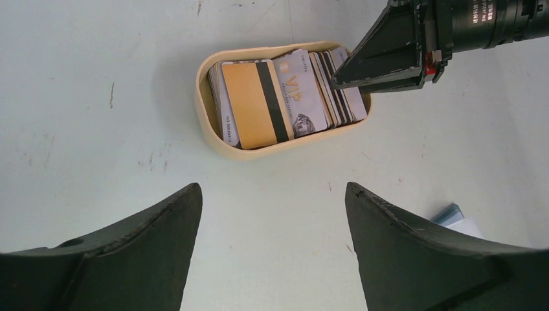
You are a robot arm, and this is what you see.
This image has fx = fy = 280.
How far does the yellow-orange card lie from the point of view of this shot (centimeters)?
~26.5 cm.

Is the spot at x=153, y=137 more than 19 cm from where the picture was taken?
Yes.

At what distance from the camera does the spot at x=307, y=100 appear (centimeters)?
~28.2 cm.

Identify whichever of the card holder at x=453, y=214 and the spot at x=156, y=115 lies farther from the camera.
The card holder at x=453, y=214.

